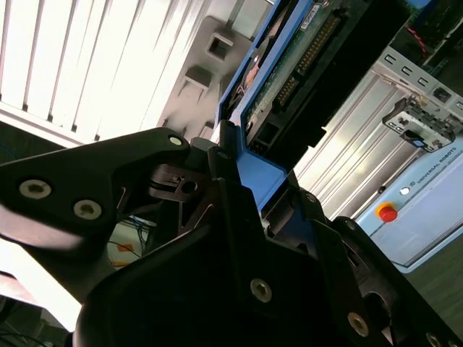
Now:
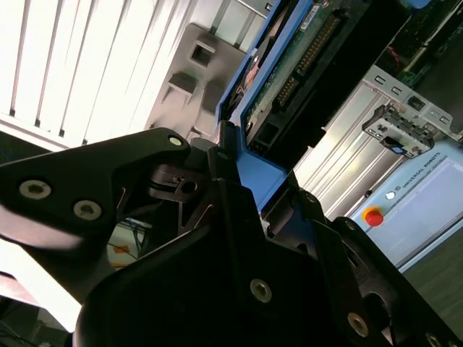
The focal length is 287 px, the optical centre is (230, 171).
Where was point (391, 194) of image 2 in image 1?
[406, 190]
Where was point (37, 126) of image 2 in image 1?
[50, 121]
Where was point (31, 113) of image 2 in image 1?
[43, 108]
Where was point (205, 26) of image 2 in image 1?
[222, 19]
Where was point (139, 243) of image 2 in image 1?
[143, 241]
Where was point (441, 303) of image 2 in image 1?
[445, 302]
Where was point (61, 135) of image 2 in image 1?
[74, 130]
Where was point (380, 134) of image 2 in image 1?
[401, 127]
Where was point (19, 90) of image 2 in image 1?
[32, 84]
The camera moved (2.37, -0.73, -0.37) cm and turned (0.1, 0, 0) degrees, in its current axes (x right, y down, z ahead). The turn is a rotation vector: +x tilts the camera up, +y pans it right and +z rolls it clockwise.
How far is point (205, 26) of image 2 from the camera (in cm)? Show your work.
In image 1: (222, 19)
Lens distortion: small
With the camera's turn undone = (222, 19) rotated by (-0.1, 0, 0) degrees = (222, 20)
Parallax in x = 222 - 205 = 17 px
Pixels from centre = 222 - 230 = -8 px
Depth = (focal length * move right - pixels from centre * move ahead) / parallax = (287 * 2.37 - (-8) * (-0.37)) / 17 = (680.19 - 2.96) / 17 = 677.23 / 17 = 39.8 cm
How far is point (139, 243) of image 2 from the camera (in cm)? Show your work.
In image 1: (143, 241)
Lens distortion: small
With the camera's turn undone = (143, 241) rotated by (-0.1, 0, 0) degrees = (143, 242)
Parallax in x = 143 - 139 = 4 px, too small to triangulate
Depth ~ 152.0 cm
